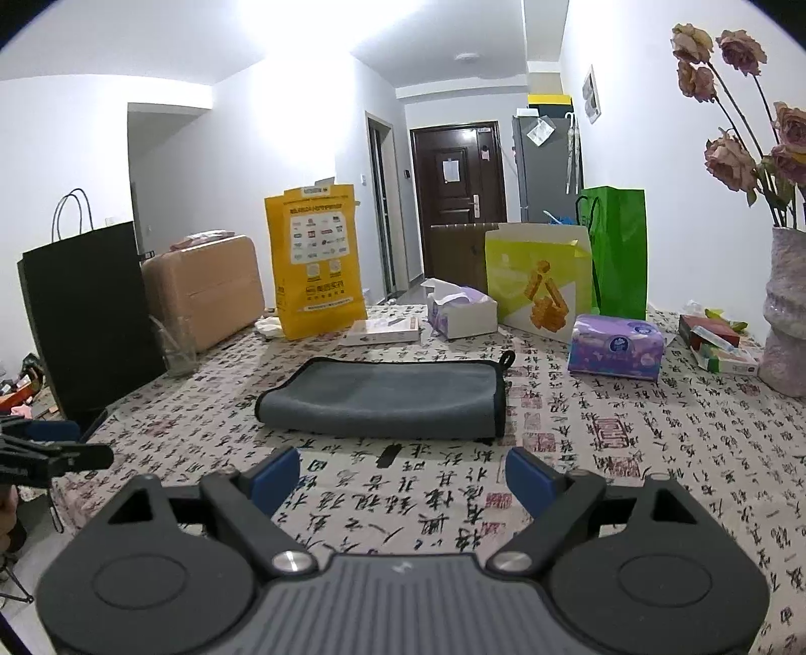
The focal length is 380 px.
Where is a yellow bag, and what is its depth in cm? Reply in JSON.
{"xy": [312, 221], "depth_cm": 67.4}
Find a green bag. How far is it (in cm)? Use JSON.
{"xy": [614, 214], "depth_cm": 53.7}
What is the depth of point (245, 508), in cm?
7.1
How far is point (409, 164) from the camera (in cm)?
455.4
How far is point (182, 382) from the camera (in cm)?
62.0
